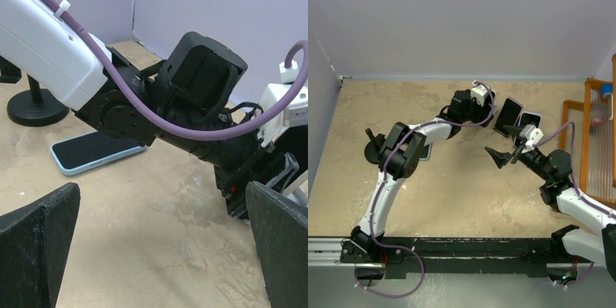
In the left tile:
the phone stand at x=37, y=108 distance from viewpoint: 53.6 cm
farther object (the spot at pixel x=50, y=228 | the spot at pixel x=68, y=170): the spot at pixel x=68, y=170
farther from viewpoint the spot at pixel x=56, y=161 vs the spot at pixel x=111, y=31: the spot at pixel x=111, y=31
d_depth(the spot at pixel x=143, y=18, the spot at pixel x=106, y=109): 56.2 cm
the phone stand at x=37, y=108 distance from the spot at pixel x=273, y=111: 43.7 cm
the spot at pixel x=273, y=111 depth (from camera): 24.5 cm
